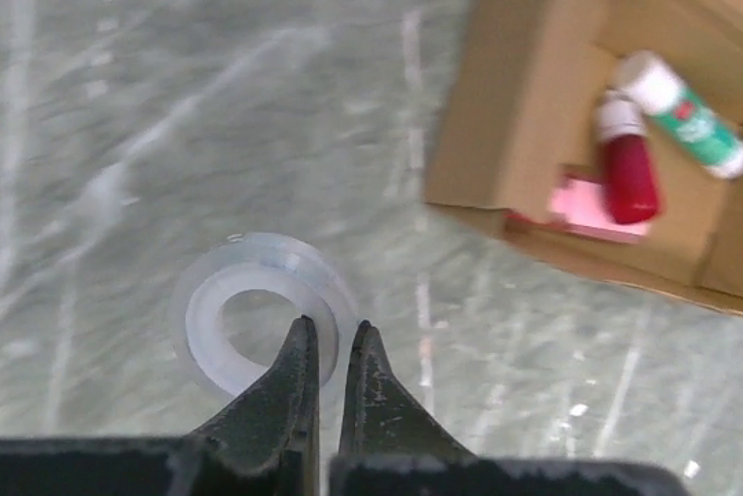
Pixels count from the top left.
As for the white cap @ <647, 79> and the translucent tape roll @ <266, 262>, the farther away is the white cap.
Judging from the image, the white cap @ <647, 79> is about 29 mm long.
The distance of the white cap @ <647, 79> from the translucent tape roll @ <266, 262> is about 190 mm.
